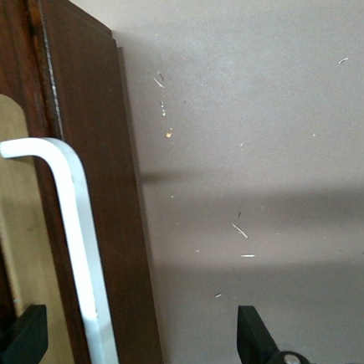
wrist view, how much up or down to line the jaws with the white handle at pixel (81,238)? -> up by 4.6 centimeters
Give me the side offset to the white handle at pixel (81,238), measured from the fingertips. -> left by 2.3 centimeters
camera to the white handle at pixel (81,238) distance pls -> approx. 13.2 centimeters
